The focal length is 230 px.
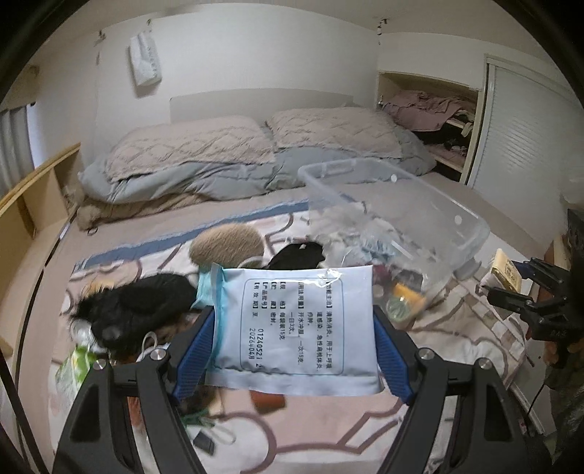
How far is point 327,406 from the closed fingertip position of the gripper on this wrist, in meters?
0.25

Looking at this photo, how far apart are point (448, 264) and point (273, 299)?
0.851ft

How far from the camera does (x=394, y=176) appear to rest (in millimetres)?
511

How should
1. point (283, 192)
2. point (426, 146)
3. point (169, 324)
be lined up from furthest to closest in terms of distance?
point (426, 146), point (283, 192), point (169, 324)

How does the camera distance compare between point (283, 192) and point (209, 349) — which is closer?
point (209, 349)

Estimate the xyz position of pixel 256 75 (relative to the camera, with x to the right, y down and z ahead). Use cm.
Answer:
(-18.5, -95.4, 94.2)

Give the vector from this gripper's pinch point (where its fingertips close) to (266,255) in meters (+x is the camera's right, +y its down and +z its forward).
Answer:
(-0.055, -0.021, 0.404)

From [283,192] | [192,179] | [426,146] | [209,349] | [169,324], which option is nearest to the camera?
[209,349]

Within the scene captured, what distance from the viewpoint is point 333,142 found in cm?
93.0

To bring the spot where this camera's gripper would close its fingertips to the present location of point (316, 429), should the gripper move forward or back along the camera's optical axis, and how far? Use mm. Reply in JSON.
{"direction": "forward", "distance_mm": 111}

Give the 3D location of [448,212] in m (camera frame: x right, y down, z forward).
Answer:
(0.348, -0.083, 0.397)

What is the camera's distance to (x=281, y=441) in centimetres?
22.8

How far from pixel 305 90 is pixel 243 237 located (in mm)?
1170

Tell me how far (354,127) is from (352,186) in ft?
2.01

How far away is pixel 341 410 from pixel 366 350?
256 mm

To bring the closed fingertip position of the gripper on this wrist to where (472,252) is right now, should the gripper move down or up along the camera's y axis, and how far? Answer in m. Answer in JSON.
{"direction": "up", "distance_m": 0.031}

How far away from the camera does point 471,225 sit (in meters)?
0.35

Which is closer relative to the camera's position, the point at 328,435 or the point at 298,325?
the point at 298,325

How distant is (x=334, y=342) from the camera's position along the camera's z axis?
0.10 meters

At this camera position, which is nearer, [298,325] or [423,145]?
[298,325]

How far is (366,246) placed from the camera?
350mm

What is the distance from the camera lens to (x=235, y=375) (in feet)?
0.31

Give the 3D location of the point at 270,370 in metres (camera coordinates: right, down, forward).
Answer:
(-0.009, 0.058, 0.096)

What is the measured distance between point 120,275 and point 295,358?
54.1cm

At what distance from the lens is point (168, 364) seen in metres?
0.07

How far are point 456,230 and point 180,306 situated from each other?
0.56 metres

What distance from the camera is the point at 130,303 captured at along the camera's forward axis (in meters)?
0.30
